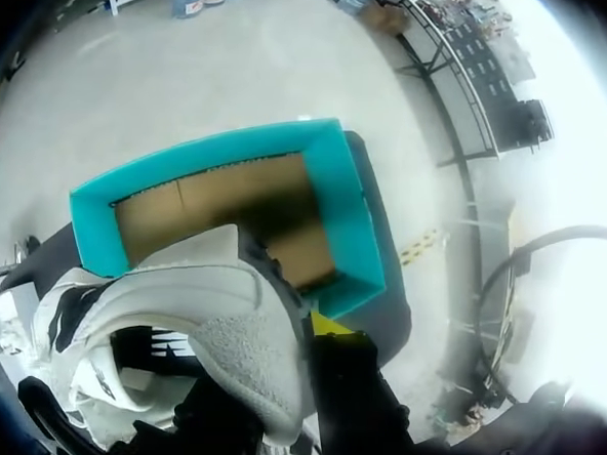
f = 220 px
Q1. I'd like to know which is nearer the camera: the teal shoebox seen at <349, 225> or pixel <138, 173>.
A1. pixel <138, 173>

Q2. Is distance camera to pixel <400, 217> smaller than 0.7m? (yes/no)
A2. No.

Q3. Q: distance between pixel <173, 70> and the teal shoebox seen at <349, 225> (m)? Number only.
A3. 1.5

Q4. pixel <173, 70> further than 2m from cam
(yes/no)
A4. No.

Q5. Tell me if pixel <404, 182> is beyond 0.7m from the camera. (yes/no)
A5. Yes.

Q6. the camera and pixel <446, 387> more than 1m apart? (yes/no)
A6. Yes.

